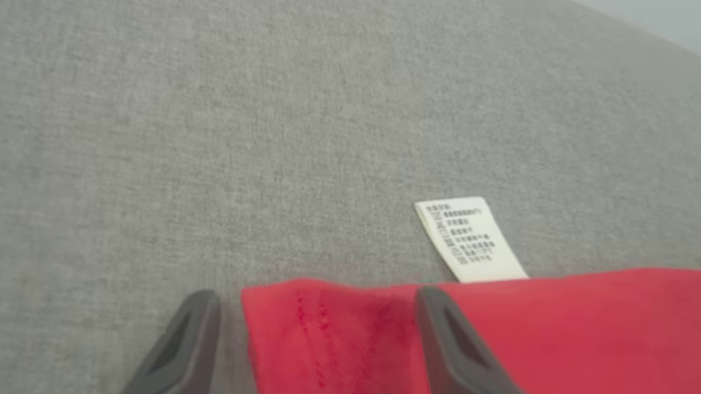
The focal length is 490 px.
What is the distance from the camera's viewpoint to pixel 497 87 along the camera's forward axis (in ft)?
0.703

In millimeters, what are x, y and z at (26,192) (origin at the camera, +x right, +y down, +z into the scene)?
(-72, -1, 106)

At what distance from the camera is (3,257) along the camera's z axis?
9.6 cm

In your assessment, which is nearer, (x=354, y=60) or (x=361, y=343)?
(x=361, y=343)

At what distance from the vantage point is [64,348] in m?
0.090

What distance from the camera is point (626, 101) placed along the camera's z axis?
0.261m

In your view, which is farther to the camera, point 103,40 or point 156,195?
point 103,40

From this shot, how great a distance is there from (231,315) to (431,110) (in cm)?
11.2

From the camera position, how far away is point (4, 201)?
0.103m

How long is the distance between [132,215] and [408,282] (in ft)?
0.238

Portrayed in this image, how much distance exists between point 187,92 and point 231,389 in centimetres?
8.5

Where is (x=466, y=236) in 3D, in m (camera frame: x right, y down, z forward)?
(0.036, 0.012, 0.153)

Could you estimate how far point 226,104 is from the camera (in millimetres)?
147

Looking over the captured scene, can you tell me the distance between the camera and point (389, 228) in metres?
0.143

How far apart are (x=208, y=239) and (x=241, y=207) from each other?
14mm

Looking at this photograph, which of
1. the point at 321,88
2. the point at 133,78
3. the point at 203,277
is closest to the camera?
the point at 203,277

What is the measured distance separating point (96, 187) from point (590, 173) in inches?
7.11

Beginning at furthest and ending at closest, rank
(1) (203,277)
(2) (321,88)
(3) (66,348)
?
1. (2) (321,88)
2. (1) (203,277)
3. (3) (66,348)

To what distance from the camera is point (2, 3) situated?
137mm

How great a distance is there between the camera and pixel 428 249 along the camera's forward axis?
0.472ft

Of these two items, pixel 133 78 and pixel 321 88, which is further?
pixel 321 88

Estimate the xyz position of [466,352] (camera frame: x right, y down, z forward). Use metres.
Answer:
(0.021, 0.028, 0.085)

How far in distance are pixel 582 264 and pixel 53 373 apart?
158mm
